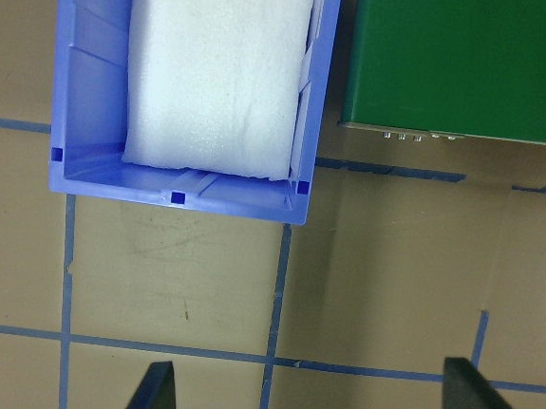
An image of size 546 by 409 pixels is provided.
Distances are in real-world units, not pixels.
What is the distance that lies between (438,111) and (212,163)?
0.216 meters

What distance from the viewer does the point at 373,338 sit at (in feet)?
1.661

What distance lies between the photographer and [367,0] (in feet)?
1.235

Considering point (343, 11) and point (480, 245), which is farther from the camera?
point (480, 245)

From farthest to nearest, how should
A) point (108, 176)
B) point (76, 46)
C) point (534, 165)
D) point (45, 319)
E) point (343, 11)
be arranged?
1. point (45, 319)
2. point (534, 165)
3. point (343, 11)
4. point (108, 176)
5. point (76, 46)

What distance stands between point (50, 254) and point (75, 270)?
3.2cm

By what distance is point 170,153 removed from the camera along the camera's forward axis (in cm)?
43.6

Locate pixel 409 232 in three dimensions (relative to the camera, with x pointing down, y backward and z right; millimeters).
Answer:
(30, -483, 150)

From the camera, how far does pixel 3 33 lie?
17.49 inches

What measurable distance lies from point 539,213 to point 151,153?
16.49 inches

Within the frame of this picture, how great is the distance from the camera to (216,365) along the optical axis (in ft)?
1.680

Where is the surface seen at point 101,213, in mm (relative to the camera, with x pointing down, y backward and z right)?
(10, -478, -187)

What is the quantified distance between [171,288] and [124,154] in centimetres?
16.1

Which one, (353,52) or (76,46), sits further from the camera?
(353,52)

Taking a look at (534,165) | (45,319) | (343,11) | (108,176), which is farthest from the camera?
(45,319)

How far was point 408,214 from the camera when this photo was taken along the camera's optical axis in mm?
479

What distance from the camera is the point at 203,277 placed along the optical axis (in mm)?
492

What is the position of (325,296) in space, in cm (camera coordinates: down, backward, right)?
(10.4, -49.6, 5.9)

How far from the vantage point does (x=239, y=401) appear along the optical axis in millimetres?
521

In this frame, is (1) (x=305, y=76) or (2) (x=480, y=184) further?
(2) (x=480, y=184)

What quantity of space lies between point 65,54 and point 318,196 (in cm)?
27.2

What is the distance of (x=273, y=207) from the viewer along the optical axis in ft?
1.136

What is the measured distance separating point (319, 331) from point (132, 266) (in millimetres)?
225
